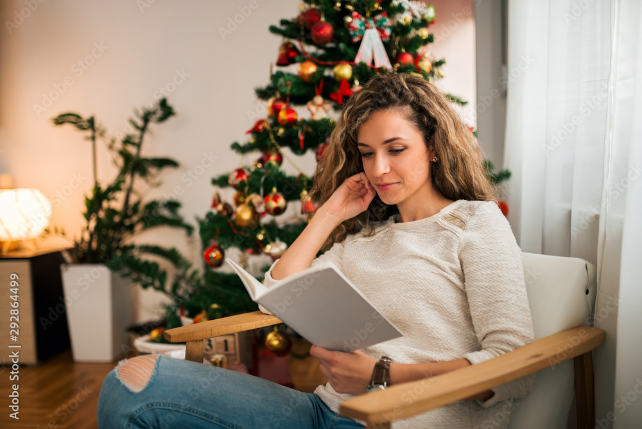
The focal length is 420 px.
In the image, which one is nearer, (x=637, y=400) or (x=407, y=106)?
(x=637, y=400)

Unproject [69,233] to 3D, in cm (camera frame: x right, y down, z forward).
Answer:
(-168, 13, 281)

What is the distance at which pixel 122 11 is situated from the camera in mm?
2721

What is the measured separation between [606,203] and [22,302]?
8.89ft

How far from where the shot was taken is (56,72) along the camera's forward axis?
2768 millimetres

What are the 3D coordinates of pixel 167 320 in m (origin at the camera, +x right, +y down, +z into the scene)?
(-0.80, 0.55, 2.20)

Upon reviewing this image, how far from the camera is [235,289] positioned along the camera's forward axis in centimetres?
176

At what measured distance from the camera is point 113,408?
2.91ft

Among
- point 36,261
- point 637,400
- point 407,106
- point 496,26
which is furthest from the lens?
point 36,261

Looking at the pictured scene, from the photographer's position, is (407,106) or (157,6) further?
(157,6)

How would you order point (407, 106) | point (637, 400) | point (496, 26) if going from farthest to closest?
point (496, 26), point (407, 106), point (637, 400)

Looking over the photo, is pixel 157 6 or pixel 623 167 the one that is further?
pixel 157 6

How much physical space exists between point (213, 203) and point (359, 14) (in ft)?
3.13

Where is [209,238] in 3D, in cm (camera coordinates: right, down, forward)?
(-46, 10, 175)

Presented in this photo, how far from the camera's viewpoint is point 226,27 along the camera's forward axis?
8.83 feet

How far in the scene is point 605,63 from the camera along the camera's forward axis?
1096 mm

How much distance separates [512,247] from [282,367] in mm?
1619

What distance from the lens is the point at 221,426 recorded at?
92 cm

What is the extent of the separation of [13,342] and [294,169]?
186 centimetres

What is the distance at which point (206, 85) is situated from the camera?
2.72 metres

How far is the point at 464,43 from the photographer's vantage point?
7.93ft

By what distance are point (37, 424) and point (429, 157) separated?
6.20 feet

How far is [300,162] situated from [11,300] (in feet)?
5.88
